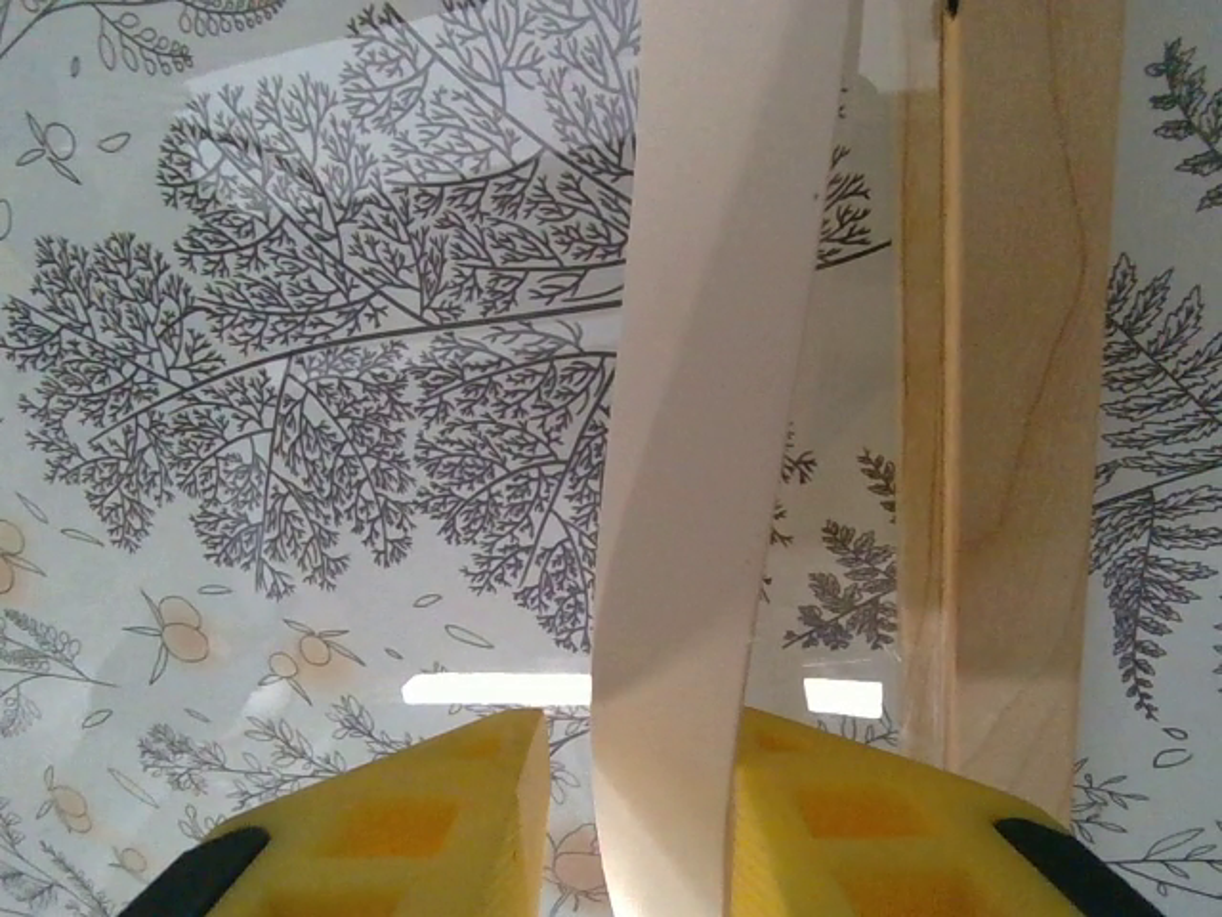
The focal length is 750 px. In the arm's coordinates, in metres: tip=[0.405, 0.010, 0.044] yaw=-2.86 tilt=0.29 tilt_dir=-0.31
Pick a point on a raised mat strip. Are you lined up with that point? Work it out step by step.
Raised mat strip: at (707, 383)
Going straight down, the gripper lands at: (626, 742)
Error right in the picture ≈ 0.010 m
Error up in the picture ≈ 0.046 m
Picture right, in the arm's axes = (cos(yaw), sin(yaw)) = (cos(-2.86), sin(-2.86)) = (-0.961, -0.278)
Picture up, in the arm's axes = (-sin(yaw), cos(yaw)) = (0.278, -0.961)
Move = error right * picture right + error up * picture up = 0.010 * (-0.961, -0.278) + 0.046 * (0.278, -0.961) = (0.003, -0.047) m
New position = tip + move = (0.405, 0.010) + (0.003, -0.047) = (0.408, -0.037) m
Distance to move = sqrt(0.003^2 + (-0.047)^2) = 0.047 m
Lined up (within 0.02 m)? 0.047 >= 0.02, so no
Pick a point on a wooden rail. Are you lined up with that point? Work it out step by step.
Wooden rail: at (1003, 383)
Going straight down, the gripper lands at: (626, 742)
Error right in the picture ≈ 0.043 m
Error up in the picture ≈ 0.044 m
Picture right, in the arm's axes = (cos(yaw), sin(yaw)) = (cos(-2.86), sin(-2.86)) = (-0.961, -0.278)
Picture up, in the arm's axes = (-sin(yaw), cos(yaw)) = (0.278, -0.961)
Move = error right * picture right + error up * picture up = 0.043 * (-0.961, -0.278) + 0.044 * (0.278, -0.961) = (-0.029, -0.054) m
New position = tip + move = (0.405, 0.010) + (-0.029, -0.054) = (0.376, -0.044) m
Distance to move = sqrt((-0.029)^2 + (-0.054)^2) = 0.061 m
Lined up (within 0.02 m)? 0.061 >= 0.02, so no
